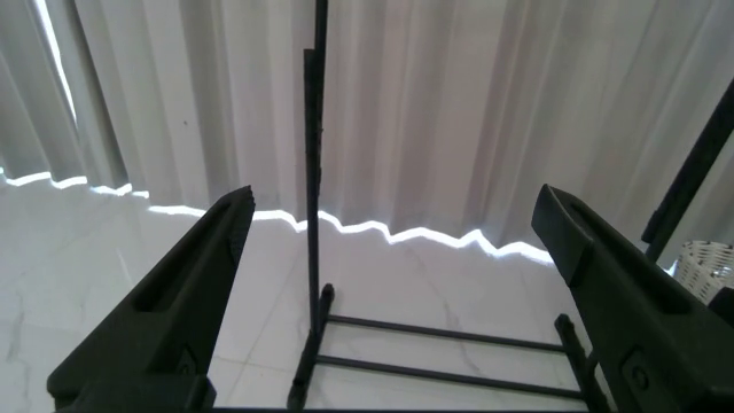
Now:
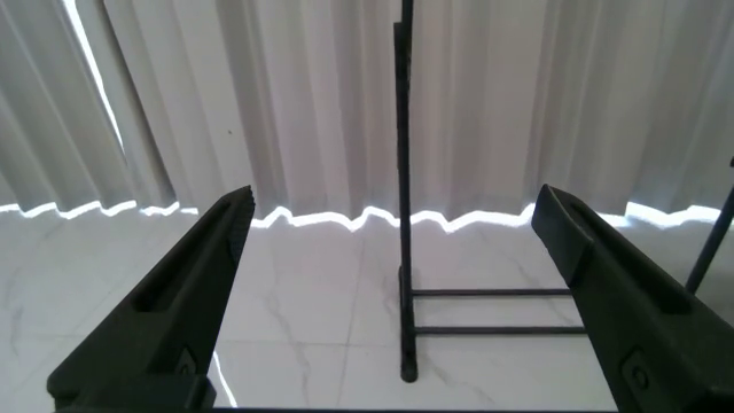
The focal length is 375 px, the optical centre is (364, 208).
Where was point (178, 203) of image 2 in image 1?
[130, 186]
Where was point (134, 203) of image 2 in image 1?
[85, 180]
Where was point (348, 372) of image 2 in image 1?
[236, 391]
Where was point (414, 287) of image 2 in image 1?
[332, 311]
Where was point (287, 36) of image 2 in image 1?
[243, 38]
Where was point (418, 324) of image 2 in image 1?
[321, 351]
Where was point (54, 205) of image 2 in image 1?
[2, 171]
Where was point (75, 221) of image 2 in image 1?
[21, 189]
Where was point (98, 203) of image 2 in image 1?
[48, 175]
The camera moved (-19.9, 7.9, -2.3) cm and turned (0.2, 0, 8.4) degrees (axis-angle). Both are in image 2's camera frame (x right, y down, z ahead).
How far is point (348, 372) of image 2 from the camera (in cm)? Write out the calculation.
Same point in image 1: (236, 391)
Lens distortion: small
Corrected for the turn = (236, 391) rotated by (-0.2, 0, -8.4) degrees = (264, 409)
Disparity in x = 264 - 348 = -84 px
Pixels from centre = 264 - 364 = -100 px
Depth = (focal length * move right - pixels from centre * move ahead) / disparity = (375 * (-19.9) - (-100) * (-2.3)) / (-84) = (-7462.5 - 230) / (-84) = -7692.5 / (-84) = 91.6 cm
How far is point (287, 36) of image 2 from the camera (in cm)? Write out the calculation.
Same point in image 1: (243, 38)
Lens distortion: small
Corrected for the turn = (243, 38) rotated by (-0.2, 0, -8.4) degrees = (220, 59)
Disparity in x = 220 - 287 = -67 px
Pixels from centre = 220 - 364 = -144 px
Depth = (focal length * move right - pixels from centre * move ahead) / disparity = (375 * (-19.9) - (-144) * (-2.3)) / (-67) = (-7462.5 - 331.2) / (-67) = -7793.7 / (-67) = 116.3 cm
